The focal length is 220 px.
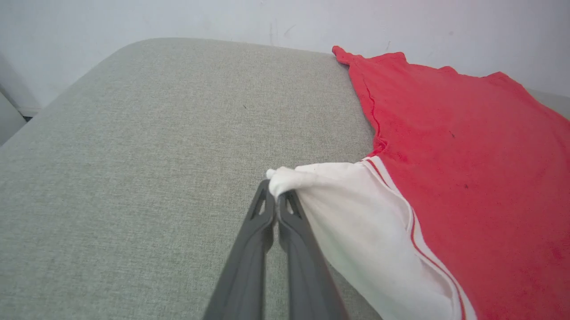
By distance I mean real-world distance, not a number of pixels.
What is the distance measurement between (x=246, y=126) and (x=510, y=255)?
0.228 metres

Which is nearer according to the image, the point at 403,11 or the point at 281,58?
the point at 281,58

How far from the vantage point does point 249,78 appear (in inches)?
10.91

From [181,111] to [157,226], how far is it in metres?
0.120

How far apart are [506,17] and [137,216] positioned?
71.1 centimetres

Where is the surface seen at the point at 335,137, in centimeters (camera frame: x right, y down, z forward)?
(5.0, -1.6, 20.9)

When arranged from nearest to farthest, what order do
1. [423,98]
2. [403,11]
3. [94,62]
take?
[423,98]
[403,11]
[94,62]

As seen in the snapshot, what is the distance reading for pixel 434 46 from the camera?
47.9cm

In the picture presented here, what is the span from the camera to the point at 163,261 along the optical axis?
0.135 metres

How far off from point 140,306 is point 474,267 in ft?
0.686

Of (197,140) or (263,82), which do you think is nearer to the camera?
(197,140)

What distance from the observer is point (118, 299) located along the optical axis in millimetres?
122

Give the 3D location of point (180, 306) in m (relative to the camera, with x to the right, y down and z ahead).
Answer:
(-0.060, 0.089, 0.124)

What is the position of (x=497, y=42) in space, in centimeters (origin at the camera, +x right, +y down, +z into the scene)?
(48.1, -25.2, 46.4)

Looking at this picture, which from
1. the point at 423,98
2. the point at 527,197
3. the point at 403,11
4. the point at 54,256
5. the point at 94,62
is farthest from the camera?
the point at 94,62

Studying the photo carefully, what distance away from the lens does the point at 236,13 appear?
0.444 metres

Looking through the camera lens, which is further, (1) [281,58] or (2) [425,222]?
(1) [281,58]

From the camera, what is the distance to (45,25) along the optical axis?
45.6cm

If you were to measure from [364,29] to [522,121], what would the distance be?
0.330 metres

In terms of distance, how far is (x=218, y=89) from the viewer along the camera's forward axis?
0.834 feet

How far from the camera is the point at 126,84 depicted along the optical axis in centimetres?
25.5

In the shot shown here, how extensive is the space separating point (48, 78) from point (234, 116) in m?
0.698

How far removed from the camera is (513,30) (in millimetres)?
441
